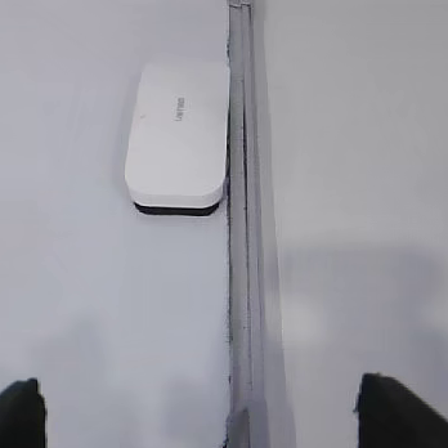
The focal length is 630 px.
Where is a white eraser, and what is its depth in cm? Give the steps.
Pixel: (178, 144)
Edge pixels: (130, 134), (227, 138)
Span in the image = √((227 - 130)² + (138 - 134)²) = 97 px
Actual span ≈ 6.1 cm
Depth = focal length · actual span / span in the image = 630 · 6.1 / 97 = 39.6 cm
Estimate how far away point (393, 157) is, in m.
0.42
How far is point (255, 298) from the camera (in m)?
0.35
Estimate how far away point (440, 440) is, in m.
0.09
